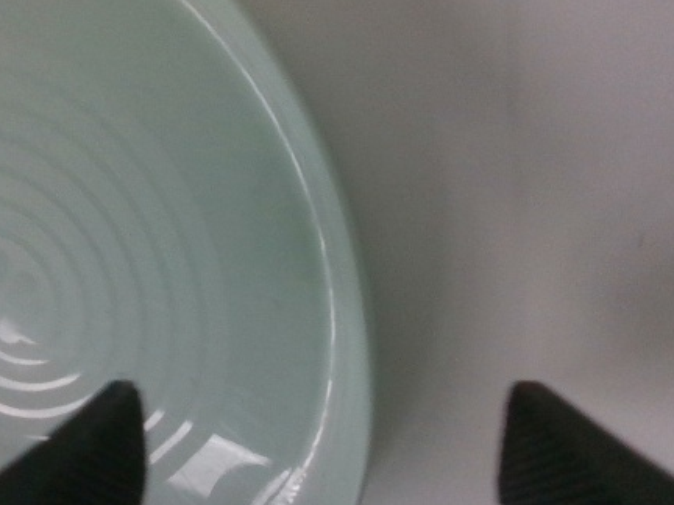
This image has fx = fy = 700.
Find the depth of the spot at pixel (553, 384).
roughly 147 millimeters
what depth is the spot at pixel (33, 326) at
roughly 172 millimeters
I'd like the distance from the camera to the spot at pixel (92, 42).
roughly 148 millimeters
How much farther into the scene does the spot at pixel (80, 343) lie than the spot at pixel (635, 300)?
roughly 30 millimeters
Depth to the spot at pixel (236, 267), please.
roughly 151 millimeters
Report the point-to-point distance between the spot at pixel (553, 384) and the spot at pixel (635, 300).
roughly 24 millimeters
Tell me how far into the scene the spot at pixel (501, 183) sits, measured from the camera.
roughly 138 millimeters
